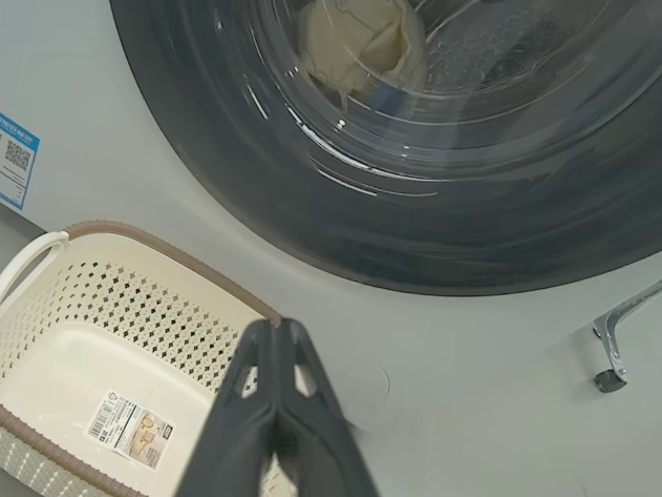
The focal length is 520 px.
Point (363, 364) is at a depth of 23in.
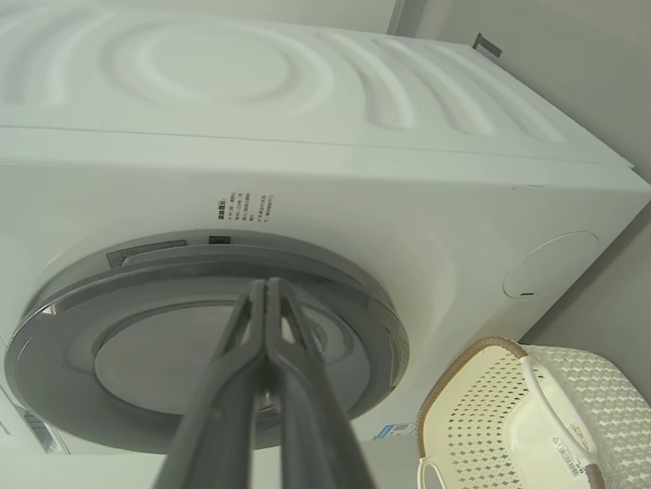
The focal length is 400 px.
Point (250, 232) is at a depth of 14in.
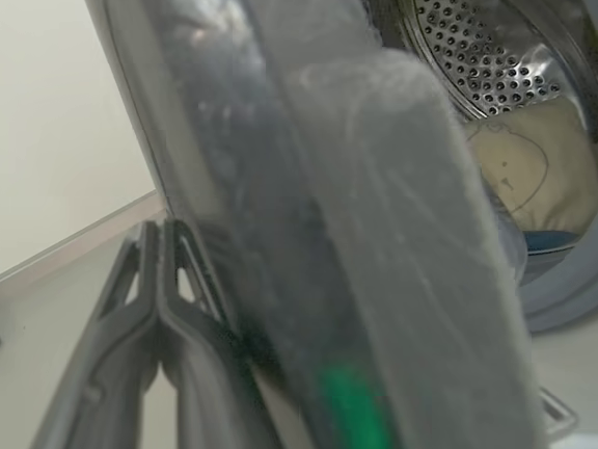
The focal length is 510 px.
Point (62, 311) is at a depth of 39in.
